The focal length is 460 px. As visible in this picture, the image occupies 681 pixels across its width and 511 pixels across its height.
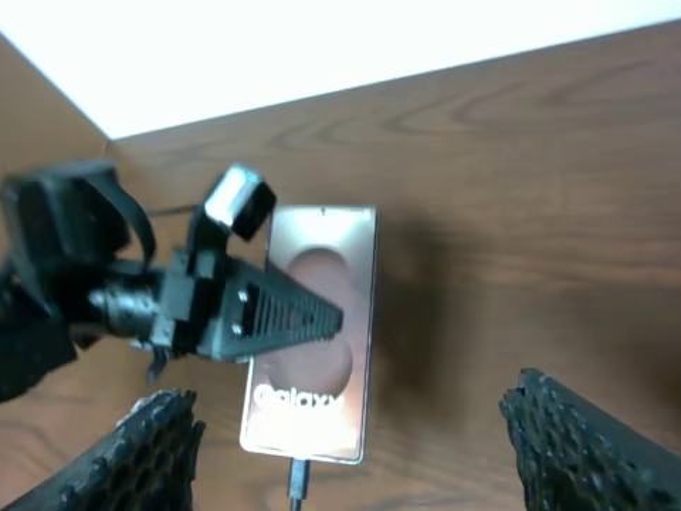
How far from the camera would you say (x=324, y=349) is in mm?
297

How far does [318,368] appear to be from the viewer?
29.2 cm

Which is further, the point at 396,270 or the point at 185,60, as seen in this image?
the point at 185,60

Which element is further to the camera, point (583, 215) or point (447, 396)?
point (583, 215)

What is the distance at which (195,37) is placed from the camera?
0.722 meters

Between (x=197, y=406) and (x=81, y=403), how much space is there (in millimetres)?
183

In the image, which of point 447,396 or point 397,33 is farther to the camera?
point 397,33

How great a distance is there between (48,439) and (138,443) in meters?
0.593

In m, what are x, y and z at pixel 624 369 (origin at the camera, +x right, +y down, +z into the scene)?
(0.209, 0.084, 0.338)

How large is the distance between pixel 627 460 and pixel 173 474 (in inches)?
3.19

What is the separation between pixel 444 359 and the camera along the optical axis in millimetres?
399

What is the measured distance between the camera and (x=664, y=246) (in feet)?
1.242

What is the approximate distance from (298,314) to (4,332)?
6.57 inches

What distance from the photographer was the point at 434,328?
0.421 metres

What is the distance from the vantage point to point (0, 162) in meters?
0.848

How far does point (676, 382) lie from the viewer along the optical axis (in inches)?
12.61

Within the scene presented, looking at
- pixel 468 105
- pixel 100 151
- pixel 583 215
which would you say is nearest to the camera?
pixel 583 215

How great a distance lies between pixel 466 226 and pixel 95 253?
34.1 cm

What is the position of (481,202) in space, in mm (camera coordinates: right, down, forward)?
(148, -56, 484)

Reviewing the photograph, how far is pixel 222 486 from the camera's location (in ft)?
1.363

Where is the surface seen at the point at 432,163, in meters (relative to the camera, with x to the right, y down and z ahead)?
(0.109, -0.109, 0.548)

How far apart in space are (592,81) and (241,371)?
1.652 ft

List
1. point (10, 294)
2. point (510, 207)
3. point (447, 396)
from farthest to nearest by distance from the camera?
point (510, 207)
point (447, 396)
point (10, 294)
